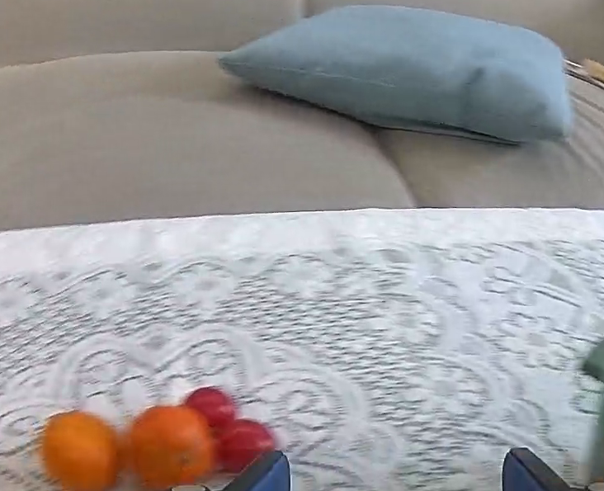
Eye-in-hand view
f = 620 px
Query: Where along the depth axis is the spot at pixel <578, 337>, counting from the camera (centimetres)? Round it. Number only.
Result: 43
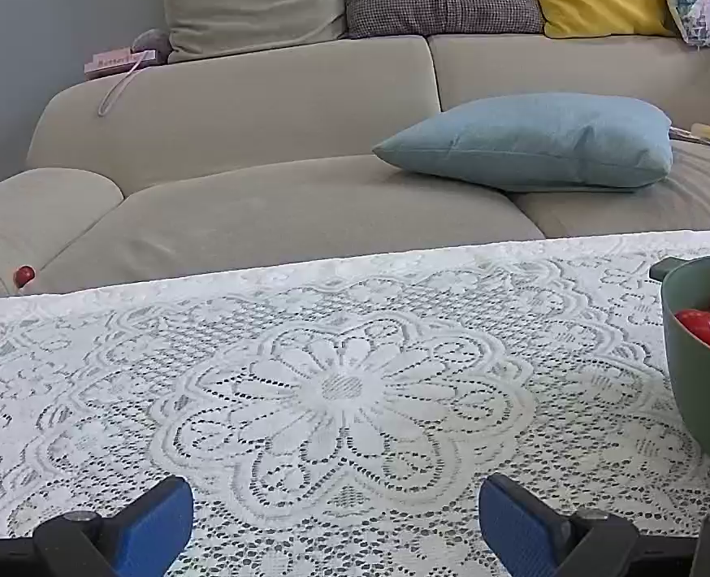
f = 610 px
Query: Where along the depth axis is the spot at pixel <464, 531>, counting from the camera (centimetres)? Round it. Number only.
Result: 28
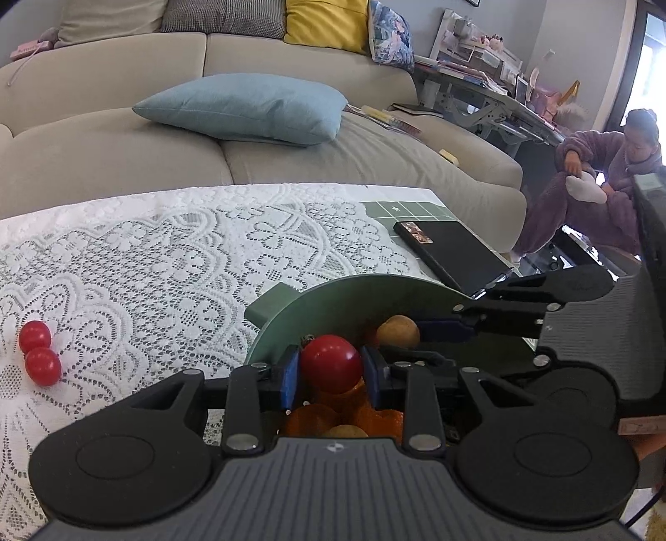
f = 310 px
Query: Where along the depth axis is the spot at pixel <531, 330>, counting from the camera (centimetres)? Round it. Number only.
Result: 14
